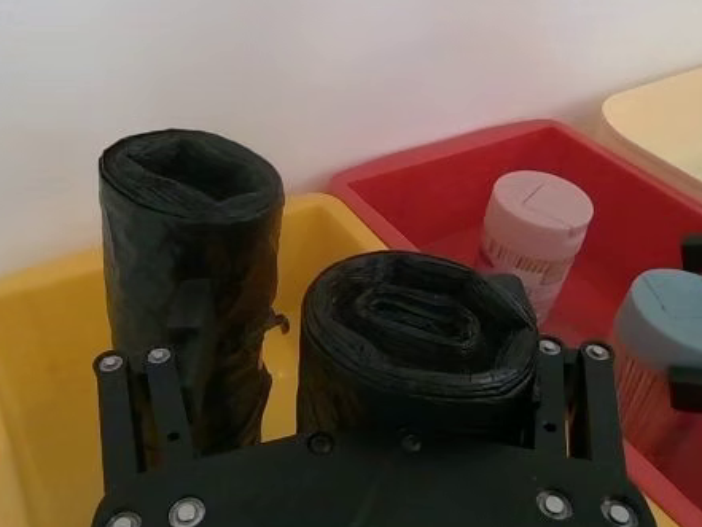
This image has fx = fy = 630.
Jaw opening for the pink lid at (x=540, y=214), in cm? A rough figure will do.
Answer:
around 5 cm
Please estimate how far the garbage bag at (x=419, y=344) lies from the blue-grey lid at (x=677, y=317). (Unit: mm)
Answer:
around 166 mm
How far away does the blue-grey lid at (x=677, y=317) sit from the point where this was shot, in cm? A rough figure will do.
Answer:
around 25 cm
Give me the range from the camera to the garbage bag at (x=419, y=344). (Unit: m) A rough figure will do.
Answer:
around 0.14 m
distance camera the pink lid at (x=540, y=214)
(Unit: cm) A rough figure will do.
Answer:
around 31 cm
